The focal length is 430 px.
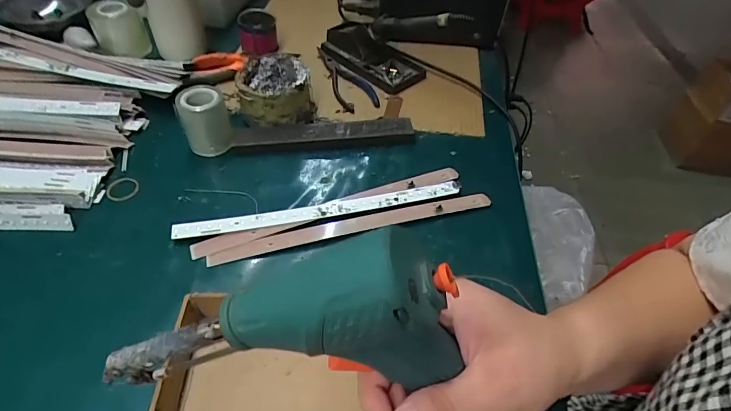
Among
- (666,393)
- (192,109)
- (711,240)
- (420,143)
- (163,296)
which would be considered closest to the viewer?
(666,393)

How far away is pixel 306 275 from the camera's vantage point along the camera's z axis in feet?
0.579

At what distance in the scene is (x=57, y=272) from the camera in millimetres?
378

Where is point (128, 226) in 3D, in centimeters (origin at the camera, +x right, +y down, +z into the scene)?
(-23.4, 2.0, 42.0)

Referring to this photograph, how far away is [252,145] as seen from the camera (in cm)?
48.8

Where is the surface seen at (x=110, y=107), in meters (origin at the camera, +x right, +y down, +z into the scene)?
(-0.301, -0.115, 0.502)

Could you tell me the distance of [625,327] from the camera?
26.7cm

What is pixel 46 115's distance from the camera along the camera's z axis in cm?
48.9

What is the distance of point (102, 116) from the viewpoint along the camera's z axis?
1.632ft

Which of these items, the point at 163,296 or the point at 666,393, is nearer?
the point at 666,393

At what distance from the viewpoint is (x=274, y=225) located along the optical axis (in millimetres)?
414

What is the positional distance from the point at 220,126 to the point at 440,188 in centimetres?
24.9

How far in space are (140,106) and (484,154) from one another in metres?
0.429

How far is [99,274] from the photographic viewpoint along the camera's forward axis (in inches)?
14.75

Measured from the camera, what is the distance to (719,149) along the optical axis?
1.582 meters

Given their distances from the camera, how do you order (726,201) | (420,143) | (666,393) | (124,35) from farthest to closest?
(726,201) → (124,35) → (420,143) → (666,393)

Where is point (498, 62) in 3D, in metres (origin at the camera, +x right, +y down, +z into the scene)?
(0.212, -0.228, 0.680)

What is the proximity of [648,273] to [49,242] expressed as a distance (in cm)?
52.4

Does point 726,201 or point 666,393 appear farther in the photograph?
point 726,201

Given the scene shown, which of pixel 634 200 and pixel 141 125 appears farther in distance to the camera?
pixel 634 200

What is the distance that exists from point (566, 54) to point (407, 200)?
90.02 inches

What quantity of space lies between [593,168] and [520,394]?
1703 millimetres

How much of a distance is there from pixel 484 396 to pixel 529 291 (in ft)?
0.650
